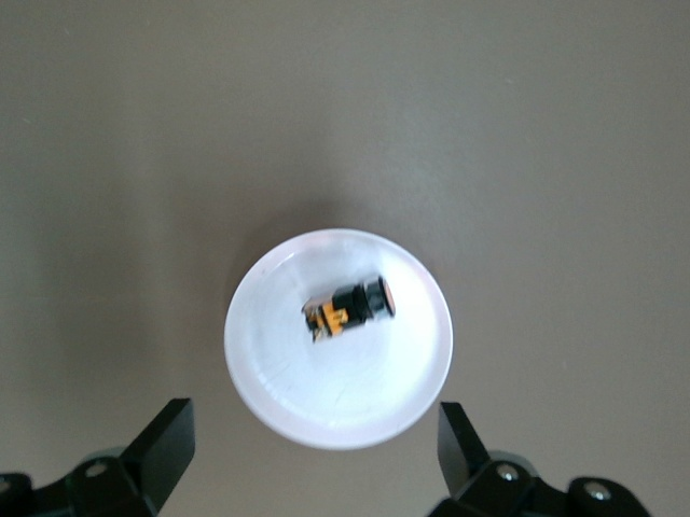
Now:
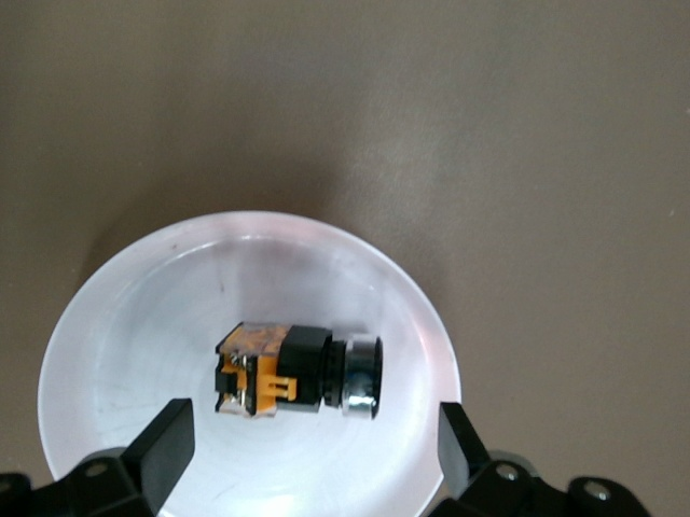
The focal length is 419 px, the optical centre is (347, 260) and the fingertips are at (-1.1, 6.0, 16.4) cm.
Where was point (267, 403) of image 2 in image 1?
[336, 327]
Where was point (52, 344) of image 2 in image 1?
[226, 343]
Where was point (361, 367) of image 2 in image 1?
[374, 293]
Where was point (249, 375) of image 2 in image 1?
[322, 317]
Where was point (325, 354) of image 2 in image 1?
[355, 294]
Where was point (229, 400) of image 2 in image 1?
[317, 334]
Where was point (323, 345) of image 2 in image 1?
[353, 289]
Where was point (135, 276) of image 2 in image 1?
[250, 295]
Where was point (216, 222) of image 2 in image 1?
[277, 251]
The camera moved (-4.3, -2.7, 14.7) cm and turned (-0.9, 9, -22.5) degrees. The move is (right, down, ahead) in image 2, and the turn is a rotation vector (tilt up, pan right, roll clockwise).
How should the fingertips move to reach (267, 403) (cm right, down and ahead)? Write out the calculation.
In image 1: (336, 327)
Lens distortion: small
Without the rotation = (336, 327) rotated by (0.9, -9, 22.5) degrees = (247, 299)
Disparity in y = 299 - 403 = -104 px
Pixels from centre = 299 - 260 = 39 px
Depth = (focal length × move down - pixels from centre × move ahead) / disparity = (419 × (-2.7) - 39 × 14.7) / (-104) = (-1131.3 - 573.3) / (-104) = -1704.6 / (-104) = 16.4 cm
Right of the camera = (x - centre x) × depth / focal length = (267 - 347) × 16.4 / 419 = -3.1 cm
Down from the camera = (y - centre y) × depth / focal length = (403 - 260) × 16.4 / 419 = 5.6 cm
From the fingertips = (right, down, depth) - fingertips = (-3.1, 5.6, 16.4) - (-1.1, 6.0, 16.4) = (-2.0, -0.4, 0.0) cm
Between the fingers? maybe
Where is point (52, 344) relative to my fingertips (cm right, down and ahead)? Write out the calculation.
In image 1: (226, 343)
Lens distortion: small
Without the rotation = (226, 343) rotated by (0.9, -9, 22.5) degrees = (129, 272)
Disparity in x = 129 - 52 = 77 px
Pixels from centre = 129 - 347 = -218 px
Depth = (focal length × move right - pixels from centre × move ahead) / disparity = (419 × (-4.3) - (-218) × 14.7) / 77 = (-1801.7 - (-3204.6)) / 77 = 1402.9 / 77 = 18.2 cm
Right of the camera ≈ -13.0 cm
Down from the camera ≈ 3.7 cm
From the fingertips = (right, down, depth) - fingertips = (-13.0, 3.7, 18.2) - (-1.1, 6.0, 16.4) = (-11.9, -2.3, 1.8) cm
Between the fingers? no
